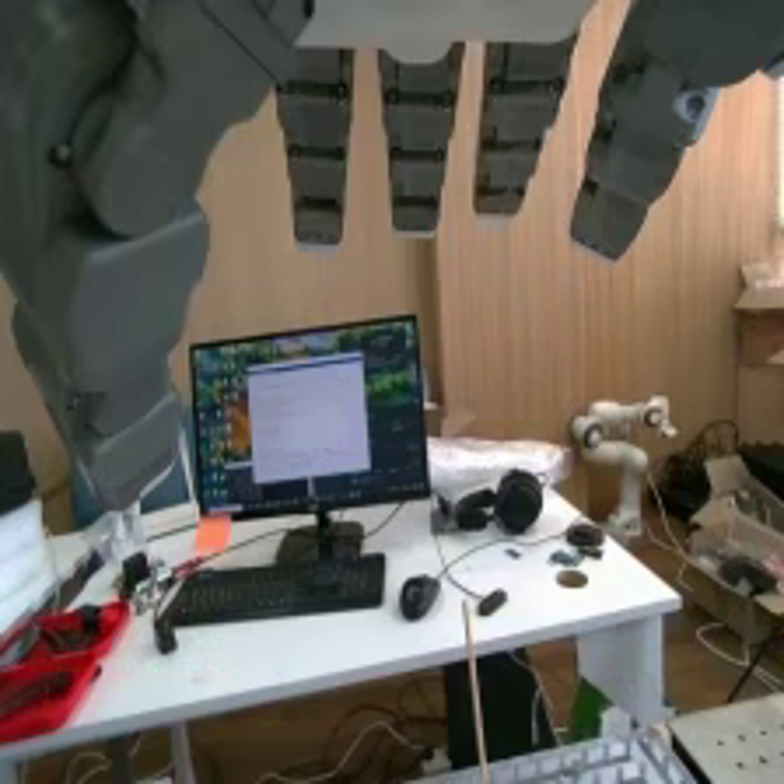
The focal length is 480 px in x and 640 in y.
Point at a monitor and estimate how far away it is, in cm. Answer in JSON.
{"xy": [313, 421], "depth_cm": 111.8}
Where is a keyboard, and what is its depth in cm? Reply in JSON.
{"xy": [278, 589], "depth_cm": 97.4}
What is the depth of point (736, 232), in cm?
296.1
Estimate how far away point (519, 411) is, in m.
2.785
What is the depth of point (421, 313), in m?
2.857
